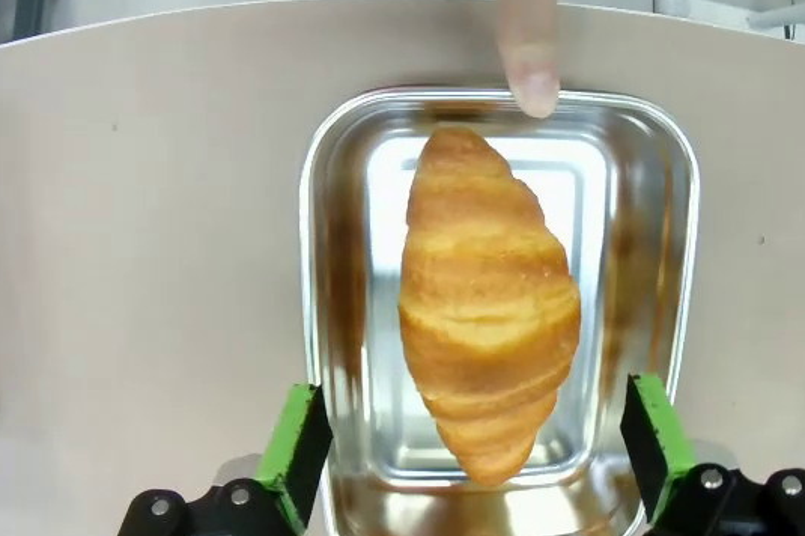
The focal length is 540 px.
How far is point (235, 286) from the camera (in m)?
0.22
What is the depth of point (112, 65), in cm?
19.5
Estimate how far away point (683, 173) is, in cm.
16.6
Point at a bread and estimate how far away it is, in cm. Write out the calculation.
Position in the image: (489, 307)
Edges: (399, 306), (580, 306)
Apparent size = 580 − 399 = 181 px
Actual size ≈ 6.5 cm
Depth = focal length × actual size ÷ apparent size = 540 × 6.5 ÷ 181 = 19.4 cm
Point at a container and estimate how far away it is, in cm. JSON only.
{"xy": [610, 172], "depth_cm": 21.2}
